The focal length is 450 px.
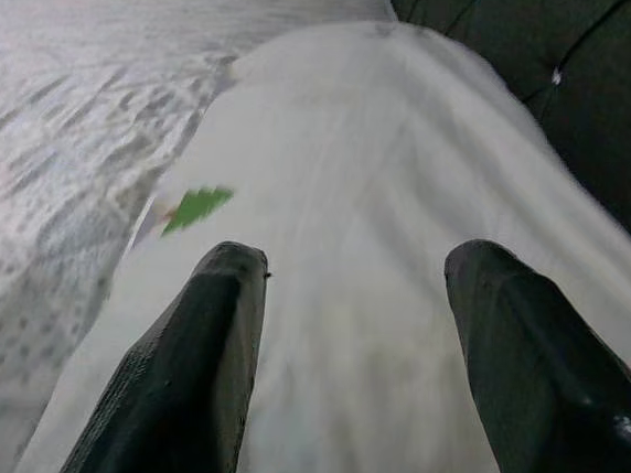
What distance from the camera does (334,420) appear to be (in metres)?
0.188

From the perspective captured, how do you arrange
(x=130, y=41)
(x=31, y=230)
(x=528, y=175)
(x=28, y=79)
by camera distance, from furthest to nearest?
1. (x=130, y=41)
2. (x=28, y=79)
3. (x=31, y=230)
4. (x=528, y=175)

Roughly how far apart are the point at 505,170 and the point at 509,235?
54 mm

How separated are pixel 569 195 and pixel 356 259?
0.427ft

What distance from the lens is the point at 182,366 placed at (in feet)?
0.201

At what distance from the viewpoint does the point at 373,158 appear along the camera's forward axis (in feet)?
0.867

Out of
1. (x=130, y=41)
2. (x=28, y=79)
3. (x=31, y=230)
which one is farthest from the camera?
(x=130, y=41)

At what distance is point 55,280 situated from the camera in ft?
1.260

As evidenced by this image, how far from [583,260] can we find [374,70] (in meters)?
0.219

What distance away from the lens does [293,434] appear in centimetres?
19.0

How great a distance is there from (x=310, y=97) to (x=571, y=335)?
29.3cm

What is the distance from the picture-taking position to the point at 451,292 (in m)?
0.106

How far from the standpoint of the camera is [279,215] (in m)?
0.241

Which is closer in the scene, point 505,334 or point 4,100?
point 505,334

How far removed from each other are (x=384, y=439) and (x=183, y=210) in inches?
6.94

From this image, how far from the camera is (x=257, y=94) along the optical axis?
0.366m

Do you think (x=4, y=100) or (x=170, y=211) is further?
(x=4, y=100)

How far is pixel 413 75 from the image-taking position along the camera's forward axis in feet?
1.149

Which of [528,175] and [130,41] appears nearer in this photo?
[528,175]

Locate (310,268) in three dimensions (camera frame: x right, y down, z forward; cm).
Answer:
(-0.2, 1.5, 21.6)

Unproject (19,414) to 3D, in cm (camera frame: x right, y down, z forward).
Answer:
(-19.5, 11.7, 30.2)

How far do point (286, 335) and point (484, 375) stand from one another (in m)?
0.126

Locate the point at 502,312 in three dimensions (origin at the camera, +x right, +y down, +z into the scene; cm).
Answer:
(3.2, 1.3, 7.5)
